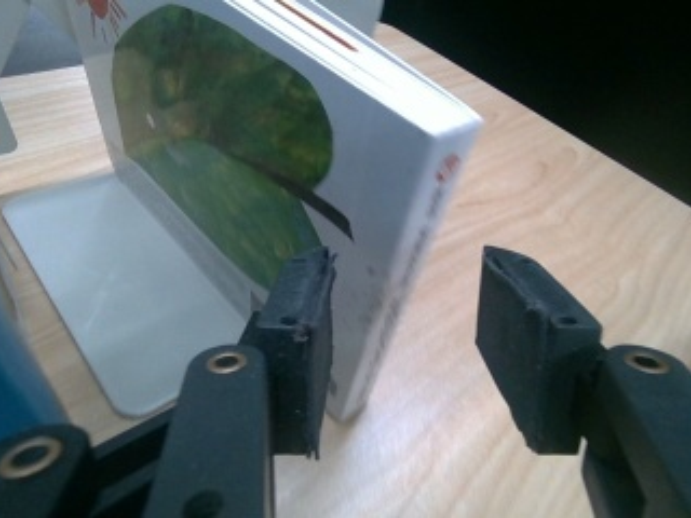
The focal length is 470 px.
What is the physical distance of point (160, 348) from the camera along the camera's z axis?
0.615 ft

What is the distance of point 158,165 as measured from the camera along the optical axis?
201 millimetres

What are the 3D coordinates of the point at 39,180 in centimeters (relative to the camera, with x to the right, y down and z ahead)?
(-15.5, -4.0, 24.1)

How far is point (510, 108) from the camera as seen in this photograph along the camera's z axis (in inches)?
15.31

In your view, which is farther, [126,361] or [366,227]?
[126,361]

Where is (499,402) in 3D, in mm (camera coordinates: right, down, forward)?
(66, 62, 199)

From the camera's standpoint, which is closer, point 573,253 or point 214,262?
point 214,262

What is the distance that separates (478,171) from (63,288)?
250 mm

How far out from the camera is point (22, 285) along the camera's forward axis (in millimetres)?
198

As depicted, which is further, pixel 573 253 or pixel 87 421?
pixel 573 253

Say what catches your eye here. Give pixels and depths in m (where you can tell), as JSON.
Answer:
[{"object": "pale metal plate", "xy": [117, 292], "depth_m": 0.202}, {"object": "white book", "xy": [225, 141]}]

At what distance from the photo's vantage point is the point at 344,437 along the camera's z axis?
178 mm

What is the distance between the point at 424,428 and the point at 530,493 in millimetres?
45

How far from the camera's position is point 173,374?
18.1cm

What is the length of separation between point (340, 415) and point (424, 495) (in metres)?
0.04

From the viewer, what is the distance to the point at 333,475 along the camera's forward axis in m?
0.17

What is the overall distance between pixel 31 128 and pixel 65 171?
0.05m

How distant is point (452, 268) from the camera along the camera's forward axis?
0.816 feet
